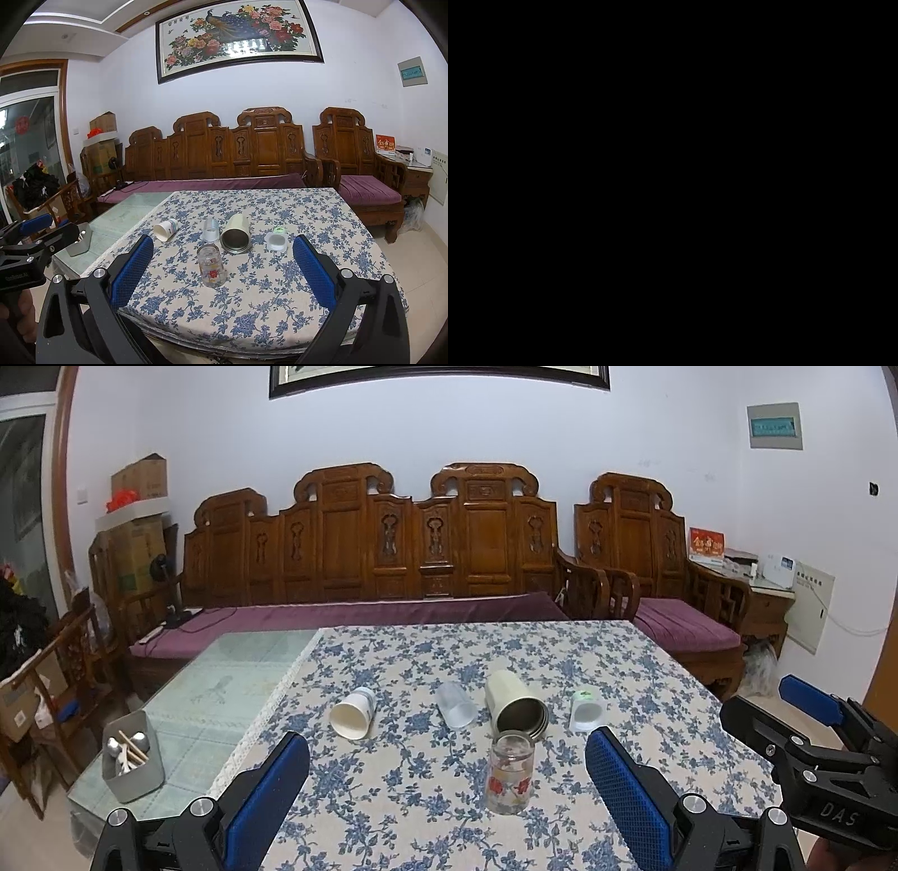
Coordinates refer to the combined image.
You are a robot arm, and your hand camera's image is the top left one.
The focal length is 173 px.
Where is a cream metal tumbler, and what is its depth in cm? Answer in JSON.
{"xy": [235, 234], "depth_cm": 51.8}
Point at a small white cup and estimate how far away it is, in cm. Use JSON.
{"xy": [277, 239], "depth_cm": 48.4}
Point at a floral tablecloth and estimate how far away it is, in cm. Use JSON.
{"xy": [266, 294], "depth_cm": 34.6}
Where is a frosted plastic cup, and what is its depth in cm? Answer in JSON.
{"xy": [210, 229], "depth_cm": 56.6}
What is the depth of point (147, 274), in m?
0.437
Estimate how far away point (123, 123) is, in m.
1.952
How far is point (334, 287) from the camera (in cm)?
6.0
